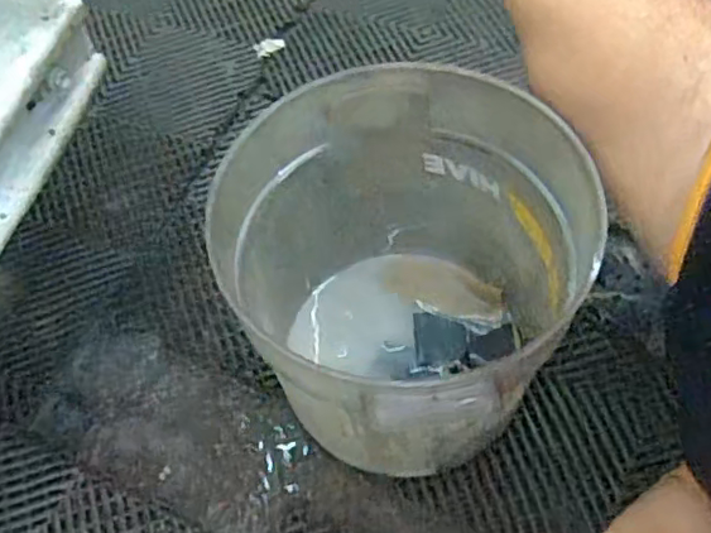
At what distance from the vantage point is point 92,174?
3.322ft

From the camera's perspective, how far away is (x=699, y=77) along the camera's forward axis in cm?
55.3

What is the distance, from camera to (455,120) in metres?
0.69

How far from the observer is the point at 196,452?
31.95 inches

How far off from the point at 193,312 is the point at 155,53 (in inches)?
18.12

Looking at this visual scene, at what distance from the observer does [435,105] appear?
27.02 inches

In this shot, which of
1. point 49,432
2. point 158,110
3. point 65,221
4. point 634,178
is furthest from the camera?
point 158,110

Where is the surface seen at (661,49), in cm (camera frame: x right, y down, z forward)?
(23.1, -16.4, 56.5)

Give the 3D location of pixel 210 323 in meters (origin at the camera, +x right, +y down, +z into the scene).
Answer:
(-0.176, 0.070, 0.887)

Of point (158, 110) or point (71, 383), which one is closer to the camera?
point (71, 383)

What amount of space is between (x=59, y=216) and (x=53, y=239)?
0.115 feet

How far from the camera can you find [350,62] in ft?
3.55

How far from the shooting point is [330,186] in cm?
75.8

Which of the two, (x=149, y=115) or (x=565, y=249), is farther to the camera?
(x=149, y=115)

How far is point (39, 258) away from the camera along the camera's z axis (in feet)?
3.07

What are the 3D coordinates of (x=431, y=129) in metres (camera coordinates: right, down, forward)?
(0.072, -0.130, 0.703)

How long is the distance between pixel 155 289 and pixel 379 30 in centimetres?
51.5

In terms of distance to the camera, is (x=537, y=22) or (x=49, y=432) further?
(x=49, y=432)

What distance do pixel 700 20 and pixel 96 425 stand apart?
2.335 feet

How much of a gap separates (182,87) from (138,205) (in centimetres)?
21.3

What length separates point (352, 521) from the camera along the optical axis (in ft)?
2.46

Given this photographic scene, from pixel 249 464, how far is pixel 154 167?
0.45 m

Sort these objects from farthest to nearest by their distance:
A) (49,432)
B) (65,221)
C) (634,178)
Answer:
1. (65,221)
2. (49,432)
3. (634,178)
